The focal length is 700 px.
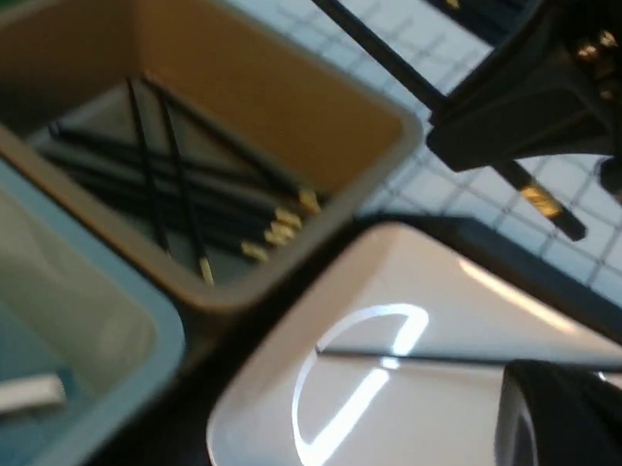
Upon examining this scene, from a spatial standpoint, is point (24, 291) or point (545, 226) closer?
point (24, 291)

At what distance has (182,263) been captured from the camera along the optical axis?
496 mm

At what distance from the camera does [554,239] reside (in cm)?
56.4

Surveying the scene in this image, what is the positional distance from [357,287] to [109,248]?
6.82 inches

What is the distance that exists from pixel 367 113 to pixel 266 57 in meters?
0.100

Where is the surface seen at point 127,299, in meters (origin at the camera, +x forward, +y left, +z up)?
(0.369, 0.098, -0.035)

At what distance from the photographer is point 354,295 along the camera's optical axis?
19.00 inches

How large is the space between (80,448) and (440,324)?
0.845ft

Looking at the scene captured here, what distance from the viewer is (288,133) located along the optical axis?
1.873ft

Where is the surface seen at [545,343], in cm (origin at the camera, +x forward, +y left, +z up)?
(48.1, -16.0, -7.5)

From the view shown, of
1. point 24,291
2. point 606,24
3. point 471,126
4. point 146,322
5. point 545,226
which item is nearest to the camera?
point 606,24

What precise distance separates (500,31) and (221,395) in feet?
1.694

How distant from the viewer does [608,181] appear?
0.197 m

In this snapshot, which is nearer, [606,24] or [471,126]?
[606,24]

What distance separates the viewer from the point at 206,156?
0.573 metres

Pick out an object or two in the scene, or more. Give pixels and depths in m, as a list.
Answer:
- blue tub [120,316]: 0.379 m

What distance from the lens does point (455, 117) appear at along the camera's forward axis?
266mm

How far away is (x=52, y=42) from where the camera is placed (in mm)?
536
